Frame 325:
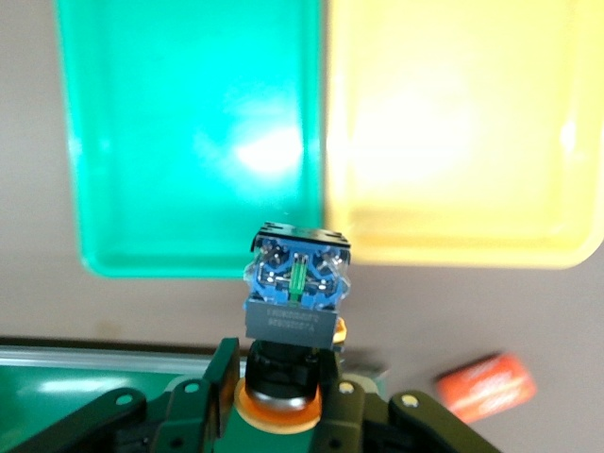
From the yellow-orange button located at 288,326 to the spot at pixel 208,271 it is 0.264 m.
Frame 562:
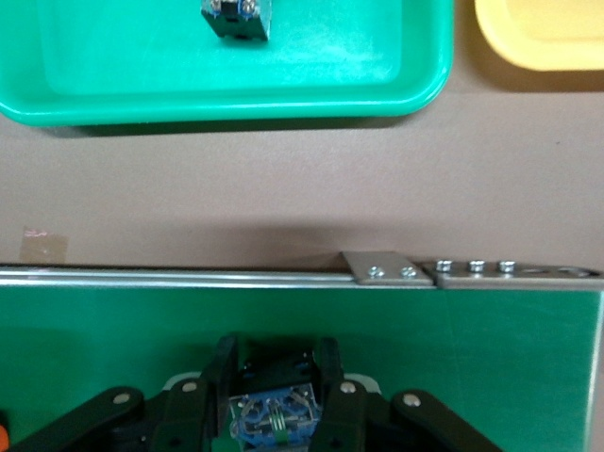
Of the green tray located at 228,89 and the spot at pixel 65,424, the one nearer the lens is the spot at pixel 65,424.
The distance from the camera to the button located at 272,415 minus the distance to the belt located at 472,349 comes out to -0.023 m.
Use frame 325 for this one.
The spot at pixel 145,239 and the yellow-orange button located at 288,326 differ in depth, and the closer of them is the yellow-orange button located at 288,326.
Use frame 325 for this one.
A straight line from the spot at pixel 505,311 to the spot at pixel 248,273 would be 0.355 m long.
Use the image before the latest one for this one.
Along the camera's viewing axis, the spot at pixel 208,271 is 0.375 m out.
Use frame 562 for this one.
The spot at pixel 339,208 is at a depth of 0.223 m.
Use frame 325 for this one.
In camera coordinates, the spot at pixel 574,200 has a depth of 0.359 m.
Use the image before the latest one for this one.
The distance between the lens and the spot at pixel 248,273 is 0.135 m.
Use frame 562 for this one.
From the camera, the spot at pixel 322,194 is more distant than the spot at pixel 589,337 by 0.061 m.
